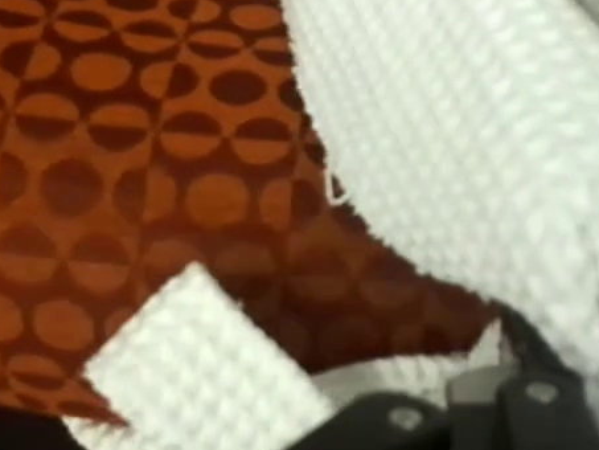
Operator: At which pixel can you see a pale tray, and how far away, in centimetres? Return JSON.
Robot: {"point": null, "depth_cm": null}
Operator: Can you see the white towel? Return JSON.
Robot: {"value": true}
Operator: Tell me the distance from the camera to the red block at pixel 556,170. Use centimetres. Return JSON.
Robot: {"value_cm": null}
